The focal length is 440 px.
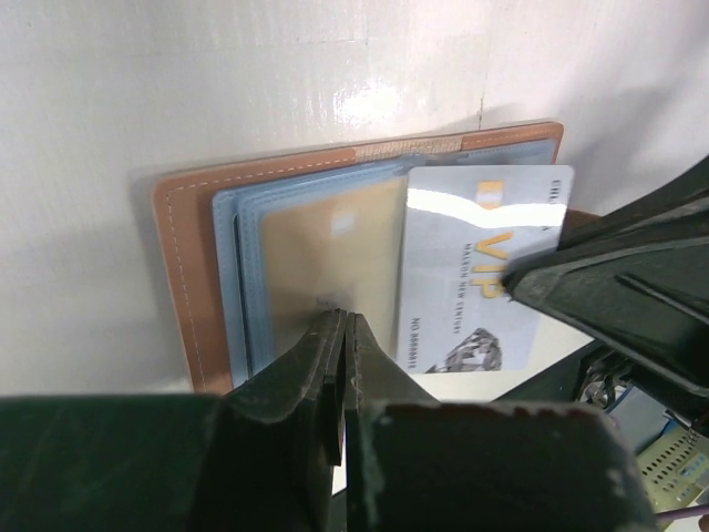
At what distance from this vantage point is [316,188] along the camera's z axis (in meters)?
0.126

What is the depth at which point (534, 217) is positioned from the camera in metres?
0.150

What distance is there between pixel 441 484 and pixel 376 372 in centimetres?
6.0

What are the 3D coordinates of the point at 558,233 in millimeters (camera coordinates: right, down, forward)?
(71, -13, 153)

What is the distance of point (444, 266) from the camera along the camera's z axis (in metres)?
0.159

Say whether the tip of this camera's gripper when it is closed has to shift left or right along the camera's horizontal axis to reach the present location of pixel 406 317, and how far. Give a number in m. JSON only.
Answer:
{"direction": "right", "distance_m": 0.023}

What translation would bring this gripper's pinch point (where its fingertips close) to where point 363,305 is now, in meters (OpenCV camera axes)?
(0.006, -0.003, 0.009)

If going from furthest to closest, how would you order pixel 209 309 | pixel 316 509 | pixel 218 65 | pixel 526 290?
pixel 526 290 → pixel 209 309 → pixel 218 65 → pixel 316 509

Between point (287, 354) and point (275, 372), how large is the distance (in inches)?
0.48

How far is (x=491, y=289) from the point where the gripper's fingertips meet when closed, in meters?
0.057

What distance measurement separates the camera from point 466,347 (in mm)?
176

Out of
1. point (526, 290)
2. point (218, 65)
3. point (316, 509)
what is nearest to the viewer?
point (316, 509)

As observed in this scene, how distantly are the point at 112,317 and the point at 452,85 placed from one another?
0.125m

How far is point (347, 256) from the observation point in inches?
5.66

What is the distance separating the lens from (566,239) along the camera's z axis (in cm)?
15.7

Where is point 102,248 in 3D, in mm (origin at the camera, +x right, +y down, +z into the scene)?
(-64, -5, 108)

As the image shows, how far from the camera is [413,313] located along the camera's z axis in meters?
0.166

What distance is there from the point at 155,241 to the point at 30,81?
0.141 ft

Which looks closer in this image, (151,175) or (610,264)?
(151,175)

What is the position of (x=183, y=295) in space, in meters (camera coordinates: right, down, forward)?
(-0.049, 0.007, 0.120)

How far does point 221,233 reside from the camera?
116 mm

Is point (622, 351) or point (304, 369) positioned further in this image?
point (622, 351)

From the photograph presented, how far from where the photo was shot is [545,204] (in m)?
0.147

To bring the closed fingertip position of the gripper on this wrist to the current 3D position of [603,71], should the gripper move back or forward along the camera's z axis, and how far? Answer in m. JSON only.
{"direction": "forward", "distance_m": 0.029}

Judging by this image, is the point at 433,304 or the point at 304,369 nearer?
the point at 304,369

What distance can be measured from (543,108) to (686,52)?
0.097 metres
